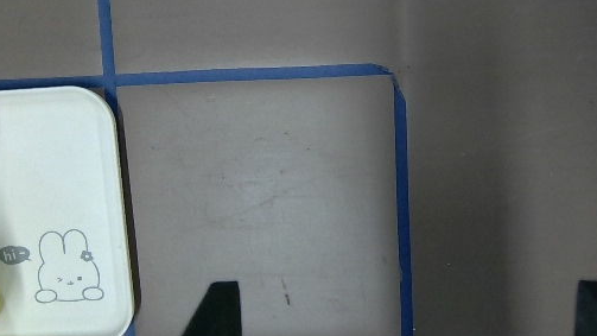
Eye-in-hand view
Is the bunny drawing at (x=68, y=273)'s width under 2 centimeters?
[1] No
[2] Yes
1

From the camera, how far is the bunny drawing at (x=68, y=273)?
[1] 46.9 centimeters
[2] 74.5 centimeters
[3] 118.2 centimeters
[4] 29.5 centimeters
1

